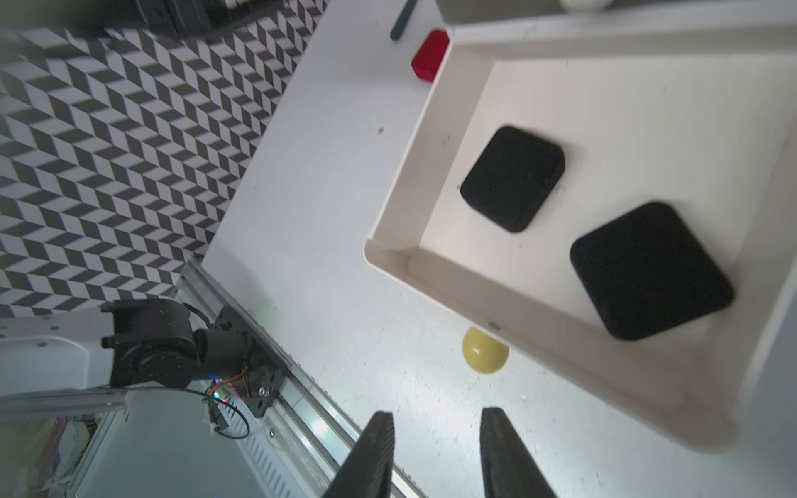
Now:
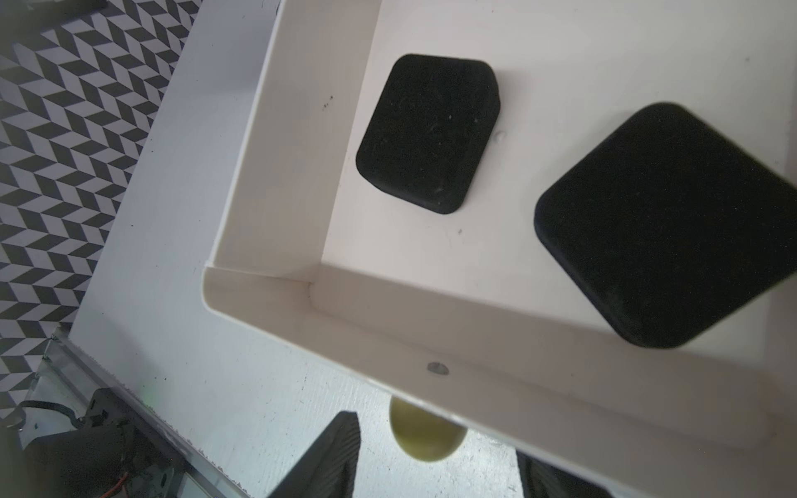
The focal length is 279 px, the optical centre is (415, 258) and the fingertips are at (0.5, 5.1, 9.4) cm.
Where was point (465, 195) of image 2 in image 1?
[528, 224]
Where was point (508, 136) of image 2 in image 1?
[565, 191]
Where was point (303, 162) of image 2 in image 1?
[423, 181]
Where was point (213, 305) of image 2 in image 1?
[373, 265]
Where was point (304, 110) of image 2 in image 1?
[430, 148]
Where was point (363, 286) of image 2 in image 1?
[449, 268]
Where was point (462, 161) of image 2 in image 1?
[531, 204]
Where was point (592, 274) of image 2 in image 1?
[596, 290]
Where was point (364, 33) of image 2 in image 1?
[473, 94]
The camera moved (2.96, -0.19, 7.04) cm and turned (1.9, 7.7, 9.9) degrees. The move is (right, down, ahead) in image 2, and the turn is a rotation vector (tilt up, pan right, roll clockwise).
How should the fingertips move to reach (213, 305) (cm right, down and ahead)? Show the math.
Match in image 1: (373, 265)
Lens distortion: small
With the camera's turn undone = (373, 265) rotated by (-1.9, -7.7, -9.9) degrees = (336, 285)
Disparity in x = 336 − 213 = 123 px
Pixels from centre = 336 − 415 = -79 px
Depth = (focal length × move right − pixels from centre × move ahead) ÷ disparity = (279 × 2.96 − (-79) × 7.04) ÷ 123 = (825.84 − (-556.16)) ÷ 123 = 1382 ÷ 123 = 11.2 cm
Right of the camera ≈ -8.2 cm
Down from the camera ≈ 1.7 cm
Offset = (right, down, depth) − fingertips = (-8.2, 1.7, 11.2) − (0.5, 5.1, 9.4) = (-8.7, -3.4, 1.8) cm
Between the fingers? no
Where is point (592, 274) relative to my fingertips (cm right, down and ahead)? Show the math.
Match in image 1: (596, 290)
Lens distortion: small, but non-square pixels can throw off triangulation
Depth by eye ≈ 9.7 cm
Right of the camera = (x − centre x) × depth ÷ focal length = (592 − 415) × 9.7 ÷ 279 = 6.2 cm
Down from the camera = (y − centre y) × depth ÷ focal length = (274 − 258) × 9.7 ÷ 279 = 0.6 cm
Offset = (right, down, depth) − fingertips = (6.2, 0.6, 9.7) − (0.5, 5.1, 9.4) = (5.7, -4.5, 0.3) cm
Between the fingers? no
